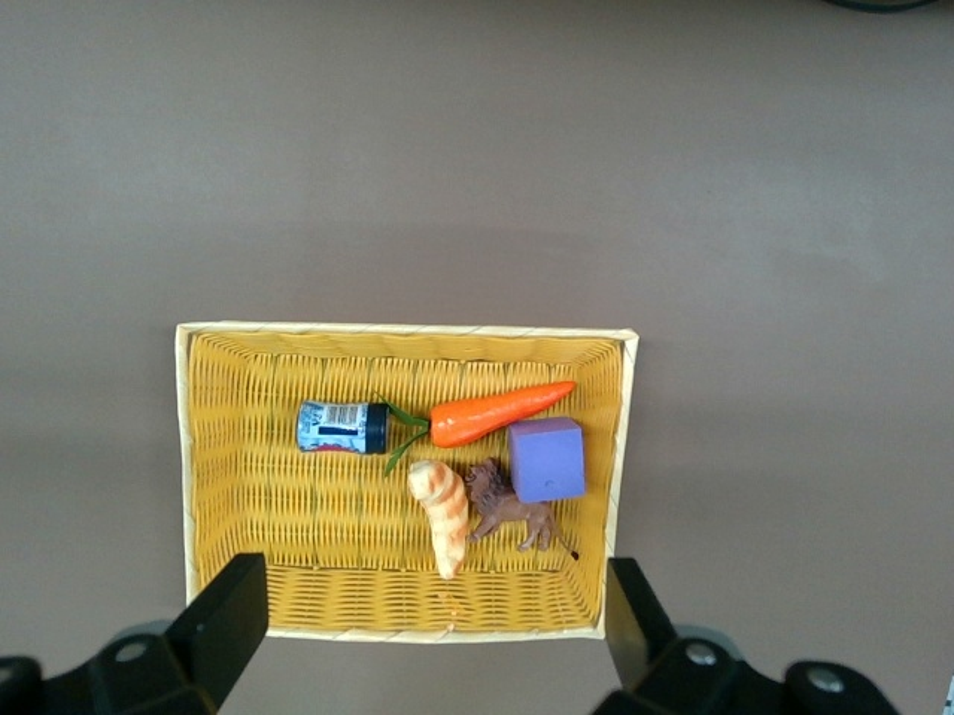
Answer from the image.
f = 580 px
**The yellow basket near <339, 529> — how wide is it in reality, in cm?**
37.9 cm.

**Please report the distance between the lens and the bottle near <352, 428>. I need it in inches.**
20.0 in.

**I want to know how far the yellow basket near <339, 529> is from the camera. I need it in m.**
0.570 m.

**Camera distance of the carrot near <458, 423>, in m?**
0.525 m.

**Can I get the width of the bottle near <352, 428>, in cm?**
4.1 cm.

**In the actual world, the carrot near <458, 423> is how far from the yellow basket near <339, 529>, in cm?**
16.9 cm.

